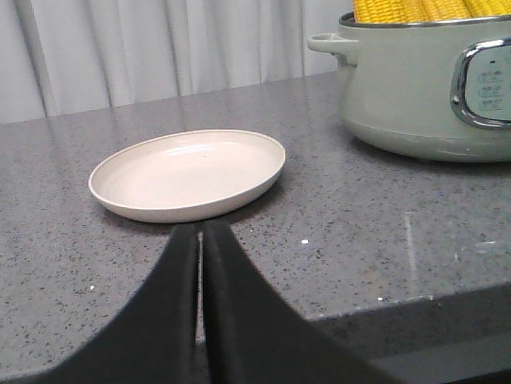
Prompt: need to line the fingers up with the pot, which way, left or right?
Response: Right.

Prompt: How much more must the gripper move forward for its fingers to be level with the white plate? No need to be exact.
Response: 345 mm.

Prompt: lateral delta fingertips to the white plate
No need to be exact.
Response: 4 mm left.

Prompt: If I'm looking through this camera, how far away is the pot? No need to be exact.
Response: 408 mm.

